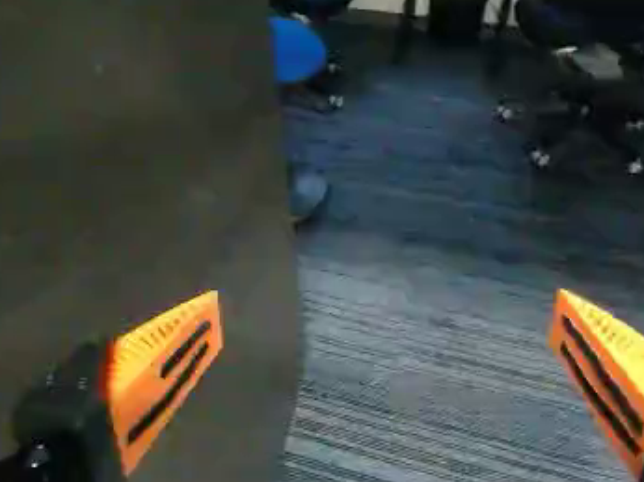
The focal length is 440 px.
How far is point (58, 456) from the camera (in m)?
0.10
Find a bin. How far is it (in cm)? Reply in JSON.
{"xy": [460, 2], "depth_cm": 250.1}
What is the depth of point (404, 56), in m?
2.54
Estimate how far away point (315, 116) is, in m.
1.99
